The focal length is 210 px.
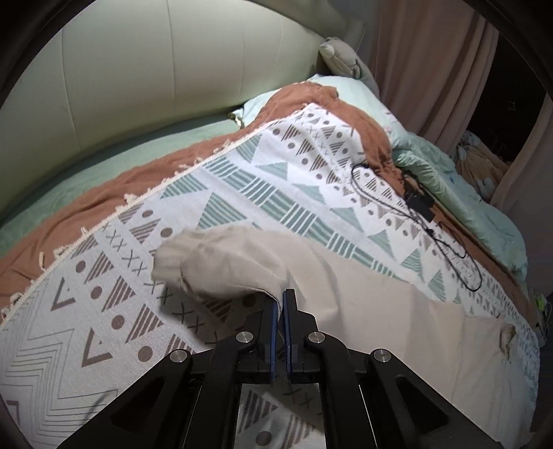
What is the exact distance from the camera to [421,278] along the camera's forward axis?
333 mm

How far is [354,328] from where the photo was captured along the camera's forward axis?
23.1 centimetres

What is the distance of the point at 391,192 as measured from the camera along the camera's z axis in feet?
1.558

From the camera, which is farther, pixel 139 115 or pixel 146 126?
pixel 146 126

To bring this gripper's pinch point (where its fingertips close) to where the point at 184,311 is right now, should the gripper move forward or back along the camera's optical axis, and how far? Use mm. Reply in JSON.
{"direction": "forward", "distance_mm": 67}

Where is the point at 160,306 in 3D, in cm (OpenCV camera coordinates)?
(-12.3, 6.9, 19.0)

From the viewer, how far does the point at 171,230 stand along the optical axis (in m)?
0.254

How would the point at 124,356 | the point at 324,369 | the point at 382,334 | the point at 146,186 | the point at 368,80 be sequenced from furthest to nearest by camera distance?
1. the point at 368,80
2. the point at 146,186
3. the point at 382,334
4. the point at 124,356
5. the point at 324,369

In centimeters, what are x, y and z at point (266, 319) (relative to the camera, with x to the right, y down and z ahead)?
(-0.5, 3.7, 9.5)

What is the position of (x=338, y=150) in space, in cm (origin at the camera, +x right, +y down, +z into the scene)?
(14.6, -21.9, 46.8)

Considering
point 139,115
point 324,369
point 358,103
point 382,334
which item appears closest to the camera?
point 324,369

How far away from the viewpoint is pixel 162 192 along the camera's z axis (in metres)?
0.287

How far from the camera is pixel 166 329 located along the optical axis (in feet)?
0.585

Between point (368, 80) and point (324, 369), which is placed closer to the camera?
point (324, 369)

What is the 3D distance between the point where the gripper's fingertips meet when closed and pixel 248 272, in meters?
0.024

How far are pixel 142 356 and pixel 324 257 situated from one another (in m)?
0.261

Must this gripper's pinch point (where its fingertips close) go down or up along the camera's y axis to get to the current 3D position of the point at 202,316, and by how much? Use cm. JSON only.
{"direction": "down", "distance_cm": 4.4}

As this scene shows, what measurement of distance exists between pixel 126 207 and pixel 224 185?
16.3 cm

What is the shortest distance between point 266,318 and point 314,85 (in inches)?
29.19

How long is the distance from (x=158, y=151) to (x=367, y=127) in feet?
1.871

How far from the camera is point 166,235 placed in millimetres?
247

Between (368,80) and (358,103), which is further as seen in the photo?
(368,80)

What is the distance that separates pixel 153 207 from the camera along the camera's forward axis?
265 millimetres

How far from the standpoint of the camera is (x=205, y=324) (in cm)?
19.6

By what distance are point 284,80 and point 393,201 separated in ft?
1.912

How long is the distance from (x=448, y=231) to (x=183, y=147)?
767 millimetres

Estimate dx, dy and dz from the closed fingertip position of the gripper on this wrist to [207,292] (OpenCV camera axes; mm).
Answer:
(-50, 2, 12)
